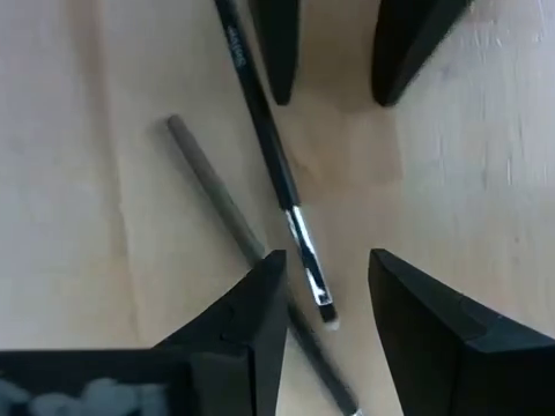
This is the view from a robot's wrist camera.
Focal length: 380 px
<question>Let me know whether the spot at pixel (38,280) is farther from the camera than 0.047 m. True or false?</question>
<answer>True</answer>
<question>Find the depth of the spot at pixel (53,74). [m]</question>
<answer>0.114 m</answer>
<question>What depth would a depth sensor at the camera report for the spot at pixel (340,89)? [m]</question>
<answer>0.115 m</answer>
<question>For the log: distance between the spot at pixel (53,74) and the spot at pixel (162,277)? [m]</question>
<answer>0.068 m</answer>
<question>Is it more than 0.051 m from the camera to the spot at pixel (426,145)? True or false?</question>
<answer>True</answer>
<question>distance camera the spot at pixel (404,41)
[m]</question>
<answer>0.099 m</answer>
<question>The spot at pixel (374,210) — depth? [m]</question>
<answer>0.115 m</answer>
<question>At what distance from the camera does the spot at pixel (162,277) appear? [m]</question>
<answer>0.114 m</answer>
